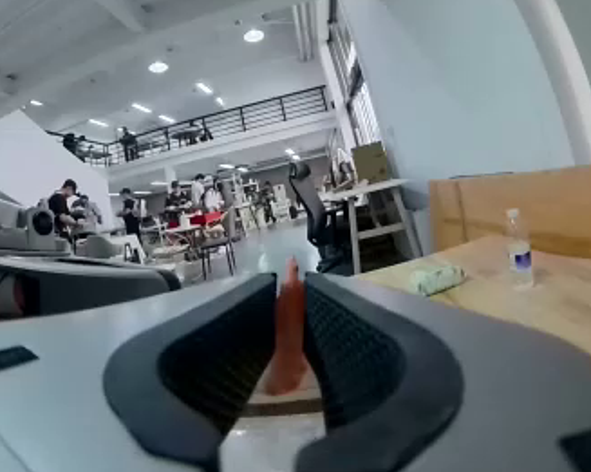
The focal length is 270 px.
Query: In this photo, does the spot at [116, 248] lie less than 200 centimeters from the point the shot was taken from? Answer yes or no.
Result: No
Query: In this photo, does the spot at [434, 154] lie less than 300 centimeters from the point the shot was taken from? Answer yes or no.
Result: Yes
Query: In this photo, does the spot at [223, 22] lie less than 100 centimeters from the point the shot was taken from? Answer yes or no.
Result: No
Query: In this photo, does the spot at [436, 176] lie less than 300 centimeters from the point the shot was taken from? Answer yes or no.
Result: Yes
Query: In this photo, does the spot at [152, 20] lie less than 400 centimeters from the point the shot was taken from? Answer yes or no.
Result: Yes
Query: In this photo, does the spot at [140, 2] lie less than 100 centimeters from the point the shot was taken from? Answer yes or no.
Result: No
